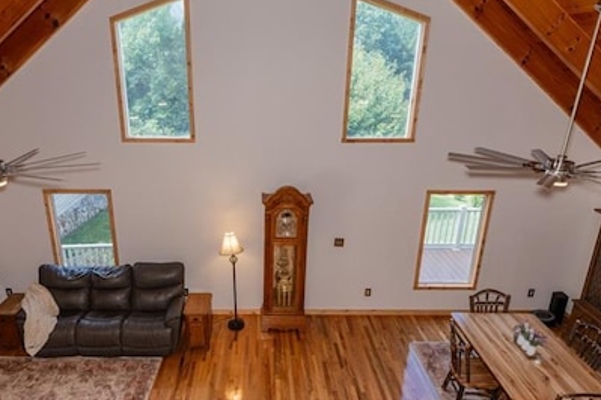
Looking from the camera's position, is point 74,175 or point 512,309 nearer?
point 74,175

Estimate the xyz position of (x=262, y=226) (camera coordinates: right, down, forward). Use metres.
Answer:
(-0.55, 0.38, 6.16)

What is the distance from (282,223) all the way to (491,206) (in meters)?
3.01

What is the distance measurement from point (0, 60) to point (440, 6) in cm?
534

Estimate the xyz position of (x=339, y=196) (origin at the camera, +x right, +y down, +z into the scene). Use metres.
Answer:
(0.52, -0.04, 6.14)

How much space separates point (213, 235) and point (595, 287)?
5.07 metres

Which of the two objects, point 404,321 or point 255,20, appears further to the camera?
point 404,321

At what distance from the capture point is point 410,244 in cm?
649

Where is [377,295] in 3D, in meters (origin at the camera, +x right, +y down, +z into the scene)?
(1.13, 1.45, 6.69)

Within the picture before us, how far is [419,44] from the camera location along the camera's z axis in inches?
225

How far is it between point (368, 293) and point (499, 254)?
1978 mm

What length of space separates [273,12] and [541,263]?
5214 mm

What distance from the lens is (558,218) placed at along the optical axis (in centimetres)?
658

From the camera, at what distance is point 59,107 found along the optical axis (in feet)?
17.8

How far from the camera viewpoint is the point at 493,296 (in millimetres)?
6944

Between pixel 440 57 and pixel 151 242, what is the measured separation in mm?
4567

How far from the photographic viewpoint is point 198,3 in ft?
17.1

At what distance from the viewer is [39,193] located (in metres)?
5.80

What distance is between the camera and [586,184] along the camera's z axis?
6.42 m

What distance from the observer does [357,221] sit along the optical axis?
6277 mm
